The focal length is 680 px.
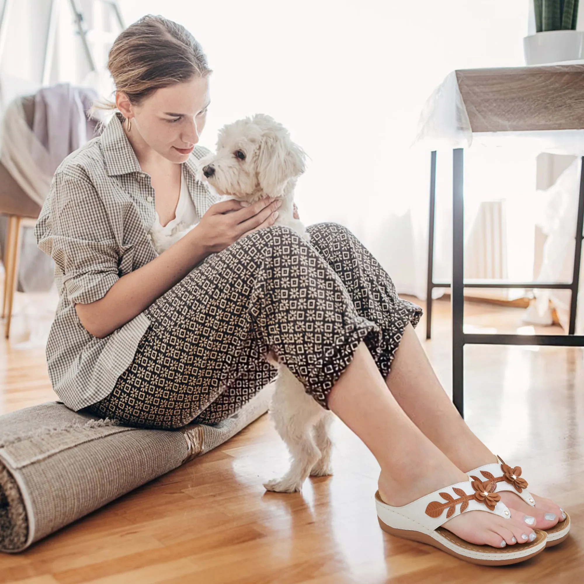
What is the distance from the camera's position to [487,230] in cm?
370

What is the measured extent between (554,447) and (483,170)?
2.41 metres

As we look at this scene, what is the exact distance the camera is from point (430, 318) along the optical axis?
9.14ft

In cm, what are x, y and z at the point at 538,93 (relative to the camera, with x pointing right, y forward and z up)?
(49, 136, 39)

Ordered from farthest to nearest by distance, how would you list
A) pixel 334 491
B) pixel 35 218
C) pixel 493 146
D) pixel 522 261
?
pixel 522 261 → pixel 35 218 → pixel 493 146 → pixel 334 491

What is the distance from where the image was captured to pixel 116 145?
1.28 metres

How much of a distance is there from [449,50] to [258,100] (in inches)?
43.7

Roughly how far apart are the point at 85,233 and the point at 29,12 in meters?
4.18

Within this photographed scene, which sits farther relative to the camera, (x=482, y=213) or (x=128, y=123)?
(x=482, y=213)

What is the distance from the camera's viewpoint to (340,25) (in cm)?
395

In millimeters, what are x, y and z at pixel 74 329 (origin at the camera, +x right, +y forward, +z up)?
(-390, 1223, -68)

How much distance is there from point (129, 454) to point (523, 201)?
2.92 metres

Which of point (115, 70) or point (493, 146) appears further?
point (493, 146)

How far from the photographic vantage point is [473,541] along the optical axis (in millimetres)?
887

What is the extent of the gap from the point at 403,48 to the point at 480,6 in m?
0.46

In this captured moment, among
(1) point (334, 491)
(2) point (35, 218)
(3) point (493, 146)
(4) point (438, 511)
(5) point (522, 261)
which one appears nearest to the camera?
(4) point (438, 511)

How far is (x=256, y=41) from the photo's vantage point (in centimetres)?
403

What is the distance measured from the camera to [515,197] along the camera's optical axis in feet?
11.6

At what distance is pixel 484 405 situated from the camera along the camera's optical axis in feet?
5.65

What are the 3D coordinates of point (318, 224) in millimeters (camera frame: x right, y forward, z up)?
(47, 1219, 120)

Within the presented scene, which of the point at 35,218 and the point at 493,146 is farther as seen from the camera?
the point at 35,218

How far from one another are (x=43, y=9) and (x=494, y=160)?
10.7 feet

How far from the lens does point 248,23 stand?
4.04 m
